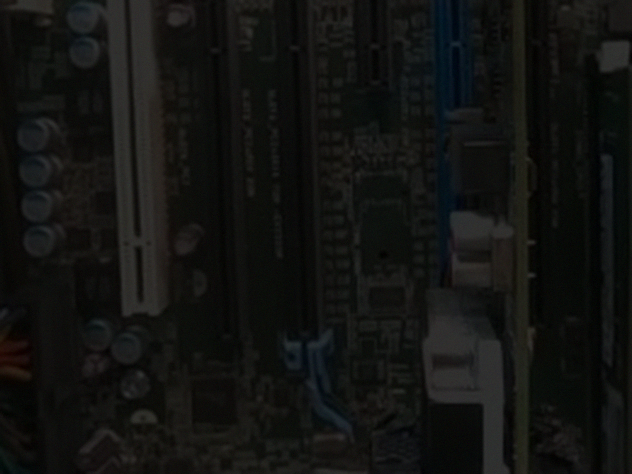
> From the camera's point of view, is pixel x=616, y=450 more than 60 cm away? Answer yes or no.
No
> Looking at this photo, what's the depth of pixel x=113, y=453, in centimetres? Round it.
27 cm
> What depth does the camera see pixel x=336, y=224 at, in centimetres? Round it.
26 cm
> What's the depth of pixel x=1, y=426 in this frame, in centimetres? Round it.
24 cm
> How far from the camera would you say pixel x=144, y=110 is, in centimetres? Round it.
25 cm
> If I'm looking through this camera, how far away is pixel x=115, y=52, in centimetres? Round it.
24 cm
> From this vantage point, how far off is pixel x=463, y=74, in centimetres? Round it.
24 cm
